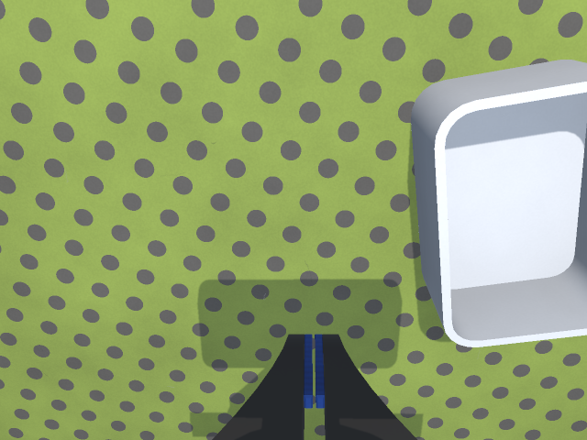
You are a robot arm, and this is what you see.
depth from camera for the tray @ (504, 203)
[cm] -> Around 17.8 cm.
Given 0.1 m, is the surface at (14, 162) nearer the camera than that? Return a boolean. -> false
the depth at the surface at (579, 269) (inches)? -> I'd say 7.2 in.
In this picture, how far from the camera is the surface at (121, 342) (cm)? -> It's roughly 21.9 cm from the lens.
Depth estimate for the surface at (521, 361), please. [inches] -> About 8.5 in from the camera.
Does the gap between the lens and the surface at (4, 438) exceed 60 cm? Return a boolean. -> false
